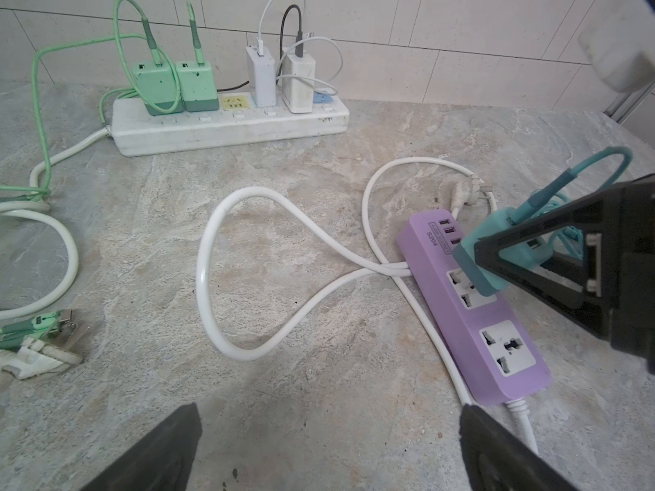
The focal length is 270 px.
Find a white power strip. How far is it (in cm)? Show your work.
Position in the image: (241, 123)
Edge pixels: (111, 128), (349, 115)
Size in the image = sqrt((349 - 111)^2 + (128 - 115)^2) = 238 px
Physical size: about 29.5 cm
Depth = focal length * physical size / size in the image = 270 * 29.5 / 238 = 33.5 cm
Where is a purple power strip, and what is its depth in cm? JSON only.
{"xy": [492, 348], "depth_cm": 20.4}
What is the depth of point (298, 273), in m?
0.265
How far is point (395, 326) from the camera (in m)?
0.245
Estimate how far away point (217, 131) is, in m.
0.348
